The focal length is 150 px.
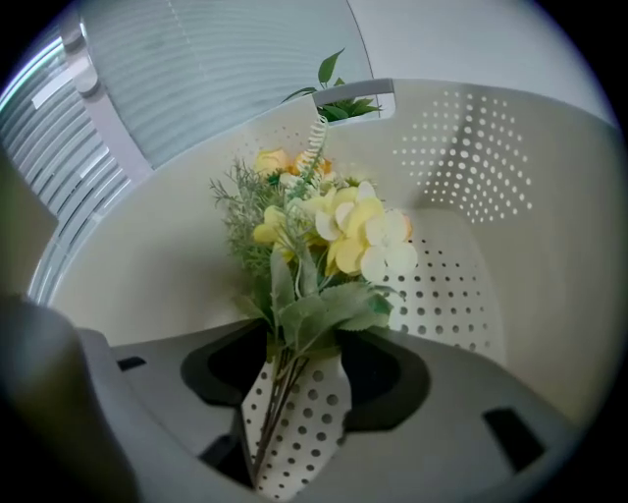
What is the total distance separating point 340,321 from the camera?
7.7cm

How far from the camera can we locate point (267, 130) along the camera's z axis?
13.0 centimetres

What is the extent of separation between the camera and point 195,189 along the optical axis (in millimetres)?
99

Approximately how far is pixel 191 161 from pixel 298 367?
18.1 centimetres

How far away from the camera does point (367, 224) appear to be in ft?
0.248

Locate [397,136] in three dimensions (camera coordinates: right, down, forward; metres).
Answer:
(0.081, -0.105, 0.103)

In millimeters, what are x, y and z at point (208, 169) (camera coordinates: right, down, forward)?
(-89, -72, 107)

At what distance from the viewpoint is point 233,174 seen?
13.4cm

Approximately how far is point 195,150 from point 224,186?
0.042 meters

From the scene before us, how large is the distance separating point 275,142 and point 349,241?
140 millimetres

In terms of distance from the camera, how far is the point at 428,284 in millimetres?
100

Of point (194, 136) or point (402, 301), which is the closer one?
point (402, 301)

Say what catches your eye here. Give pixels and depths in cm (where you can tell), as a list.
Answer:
- basket [472, 157]
- flowers [333, 236]: 8.2 cm

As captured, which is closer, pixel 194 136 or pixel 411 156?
pixel 411 156

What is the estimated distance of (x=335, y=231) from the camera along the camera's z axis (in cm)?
8.2

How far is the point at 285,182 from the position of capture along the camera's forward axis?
4.56 inches

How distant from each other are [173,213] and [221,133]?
9.7cm
